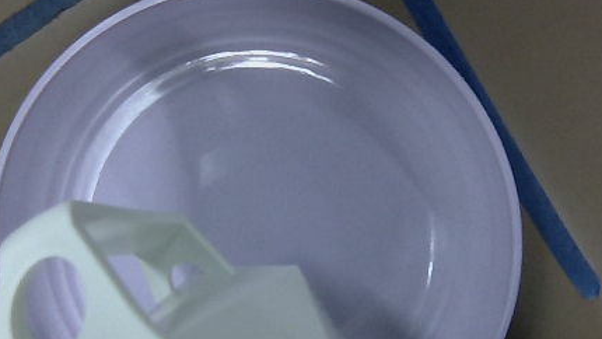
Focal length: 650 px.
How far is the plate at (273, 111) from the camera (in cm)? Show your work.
Actual span: about 19.4 cm
Edges: (32, 90), (519, 277)
Span in pixels = sqrt((519 - 32)^2 + (277 - 90)^2) = 522 px
Distance from the camera = focal length * actual span / span in pixels = 650 * 19.4 / 522 = 24.2 cm
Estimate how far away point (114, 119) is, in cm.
25.5
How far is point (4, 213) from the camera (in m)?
0.249
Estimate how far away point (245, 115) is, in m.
0.256
